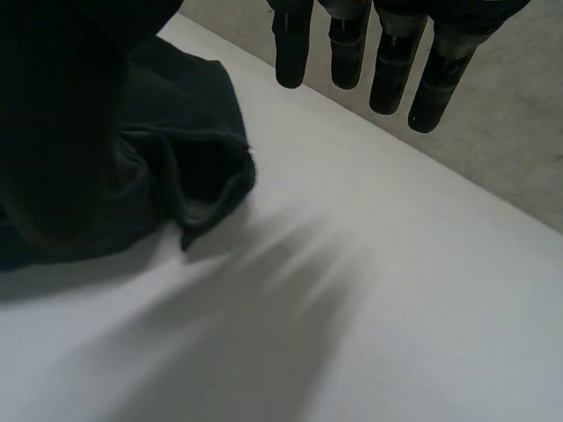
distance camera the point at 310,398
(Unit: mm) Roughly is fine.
Around 169 mm
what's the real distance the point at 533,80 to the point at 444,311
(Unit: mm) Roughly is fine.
Around 497 mm
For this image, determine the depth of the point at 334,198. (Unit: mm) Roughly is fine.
Around 353 mm
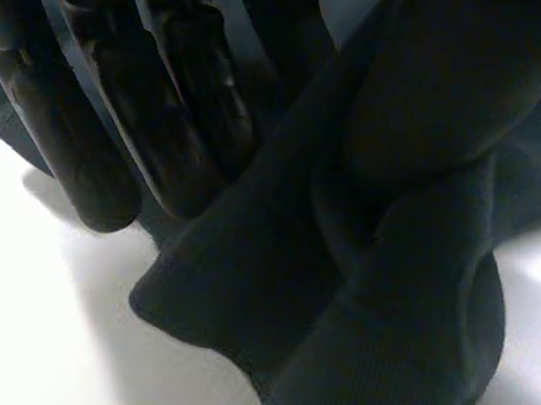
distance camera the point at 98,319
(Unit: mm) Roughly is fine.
Around 294 mm
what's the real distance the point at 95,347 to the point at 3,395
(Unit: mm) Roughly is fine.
Around 53 mm
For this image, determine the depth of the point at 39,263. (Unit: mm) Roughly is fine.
Around 325 mm
